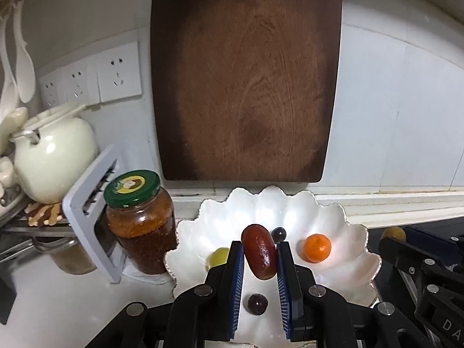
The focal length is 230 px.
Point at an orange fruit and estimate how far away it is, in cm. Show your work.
Pixel: (316, 248)
Opposite edges: (313, 263), (319, 233)
Apparent span = √((319 - 313)² + (263 - 233)²) = 31 px
True span ≈ 4.6 cm
Distance = focal length · true span / apparent span = 230 · 4.6 / 31 = 34.1 cm
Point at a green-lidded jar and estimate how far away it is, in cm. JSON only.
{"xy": [141, 220], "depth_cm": 25.7}
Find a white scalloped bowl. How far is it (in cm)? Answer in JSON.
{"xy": [351, 260], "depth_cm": 31.0}
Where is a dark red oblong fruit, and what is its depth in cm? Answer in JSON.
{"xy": [259, 251], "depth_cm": 11.6}
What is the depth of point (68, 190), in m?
0.244
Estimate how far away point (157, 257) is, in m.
0.292
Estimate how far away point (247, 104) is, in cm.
30.5
